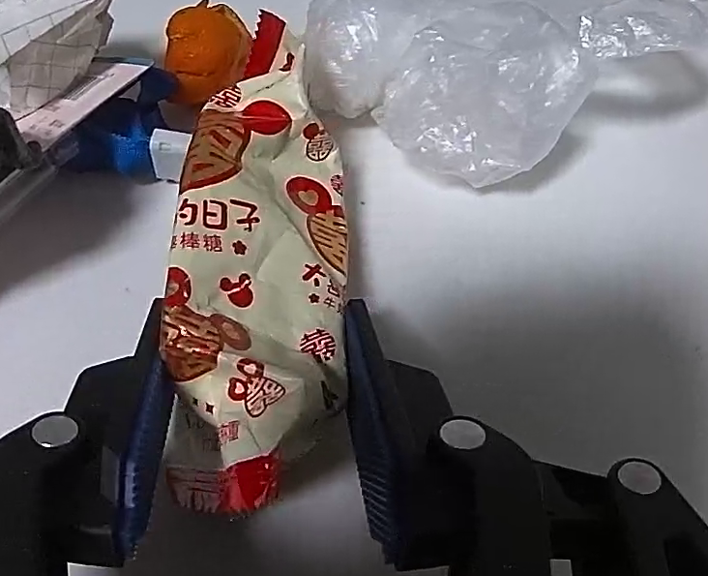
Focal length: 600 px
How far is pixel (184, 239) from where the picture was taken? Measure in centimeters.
Around 11.2 cm.
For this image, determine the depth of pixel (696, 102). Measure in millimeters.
The camera is 182 mm from pixel (696, 102).
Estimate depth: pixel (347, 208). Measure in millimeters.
I'd estimate 161 mm.
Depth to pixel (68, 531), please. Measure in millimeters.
Pixel (68, 531) sits about 66 mm away.
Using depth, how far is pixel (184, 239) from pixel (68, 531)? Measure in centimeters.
Somewhere around 6.2 cm.
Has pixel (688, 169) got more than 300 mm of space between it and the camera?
no
